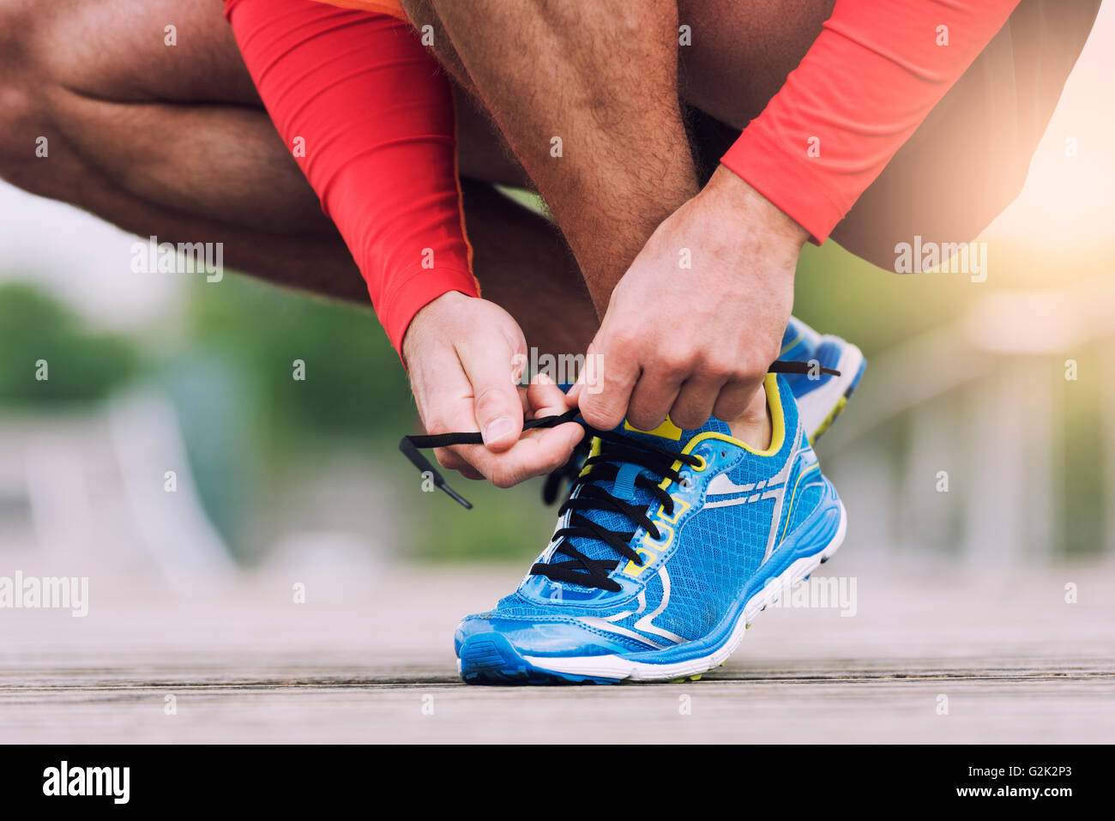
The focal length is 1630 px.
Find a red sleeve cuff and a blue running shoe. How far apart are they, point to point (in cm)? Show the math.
Red sleeve cuff: at (784, 183), depth ≈ 87.9 cm
Blue running shoe: at (661, 556), depth ≈ 99.6 cm
Offset across the image ≈ 22.0 cm
Depth offset = 99.6 - 87.9 = 11.7 cm
Total distance = sqrt(offset across the image^2 + depth offset^2) = sqrt(22.0^2 + 11.7^2) = 24.9 cm
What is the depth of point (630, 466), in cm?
102.5
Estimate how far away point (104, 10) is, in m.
1.344
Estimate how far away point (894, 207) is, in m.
1.164
